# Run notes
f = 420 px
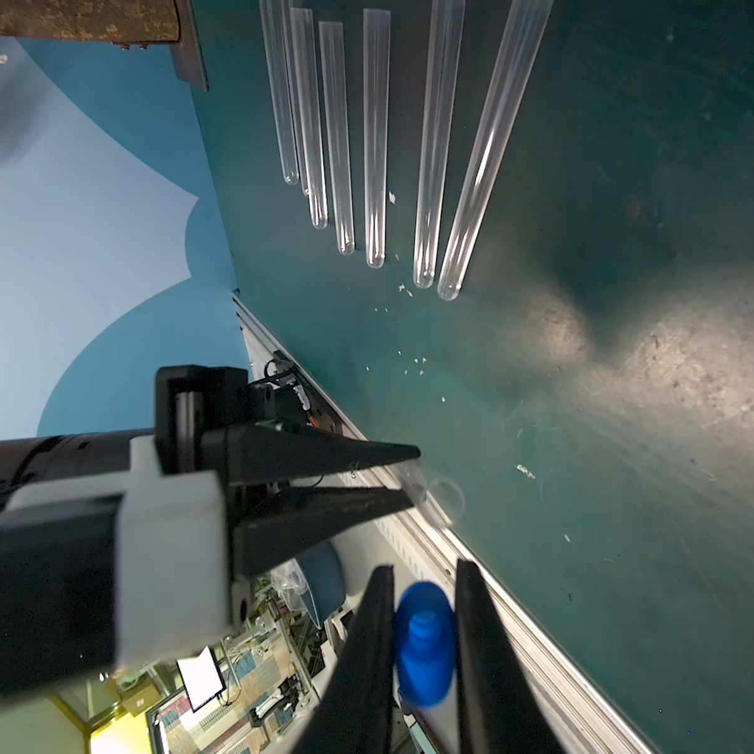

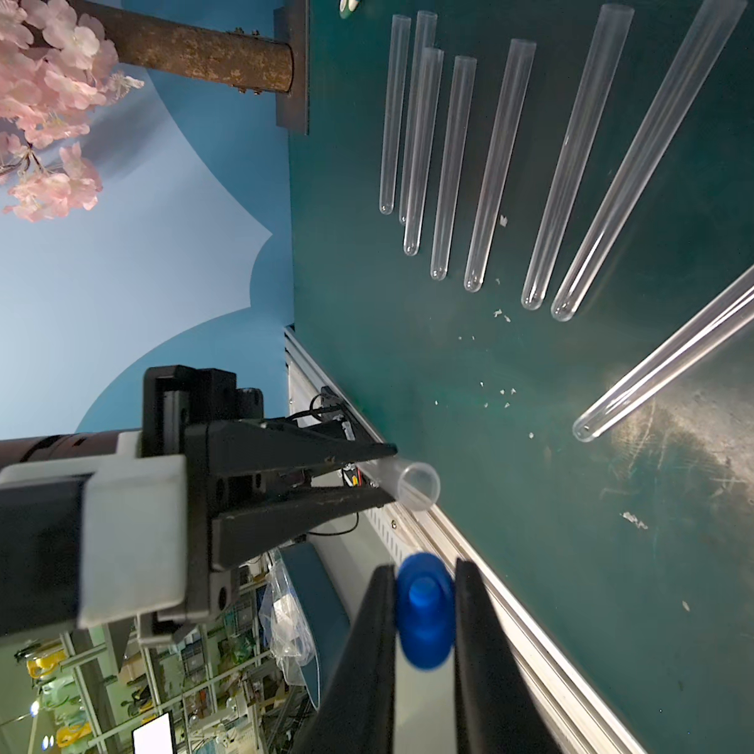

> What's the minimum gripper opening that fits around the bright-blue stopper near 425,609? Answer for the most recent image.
roughly 12 mm
